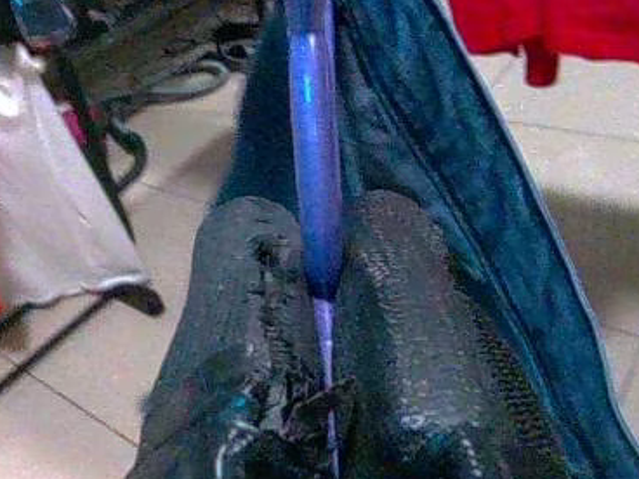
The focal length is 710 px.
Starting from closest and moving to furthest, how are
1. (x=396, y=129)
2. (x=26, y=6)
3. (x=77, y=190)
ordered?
(x=396, y=129) → (x=26, y=6) → (x=77, y=190)

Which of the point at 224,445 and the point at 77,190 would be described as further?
the point at 77,190

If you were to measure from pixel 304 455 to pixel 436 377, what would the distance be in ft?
0.04

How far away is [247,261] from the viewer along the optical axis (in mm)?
77

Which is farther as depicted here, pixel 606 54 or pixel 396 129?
pixel 606 54

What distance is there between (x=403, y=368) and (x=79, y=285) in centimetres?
133.8

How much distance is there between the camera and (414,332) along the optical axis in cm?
6.7

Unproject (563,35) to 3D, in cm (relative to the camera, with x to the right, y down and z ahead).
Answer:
(21.9, -18.4, 62.8)

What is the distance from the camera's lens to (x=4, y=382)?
1226mm

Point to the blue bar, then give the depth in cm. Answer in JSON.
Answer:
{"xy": [308, 63], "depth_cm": 8.7}

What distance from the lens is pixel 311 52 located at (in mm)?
87

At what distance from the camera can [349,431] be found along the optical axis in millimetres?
66

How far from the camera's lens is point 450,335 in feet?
0.22

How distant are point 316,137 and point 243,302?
2.5 cm

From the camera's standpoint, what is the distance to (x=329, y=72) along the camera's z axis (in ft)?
0.29

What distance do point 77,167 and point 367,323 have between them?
1.22m

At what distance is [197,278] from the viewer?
79 millimetres

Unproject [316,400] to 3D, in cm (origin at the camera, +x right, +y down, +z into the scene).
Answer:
(0.0, 1.5, 6.6)
